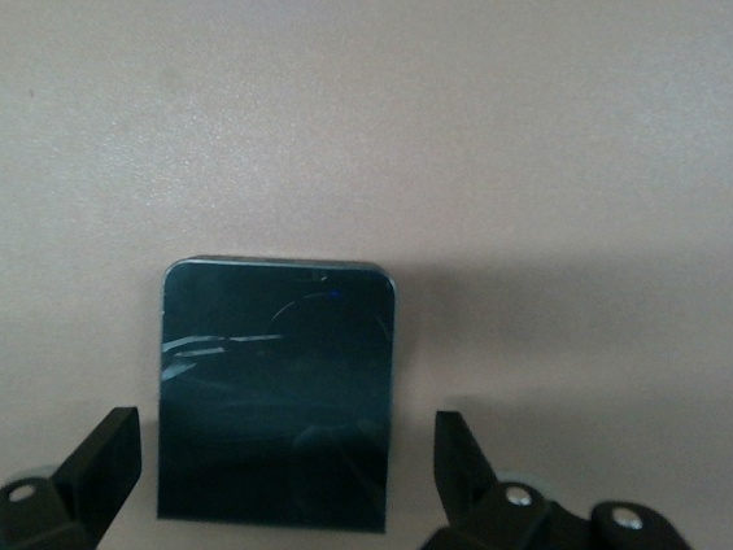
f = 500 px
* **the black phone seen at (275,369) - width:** 0.072 metres
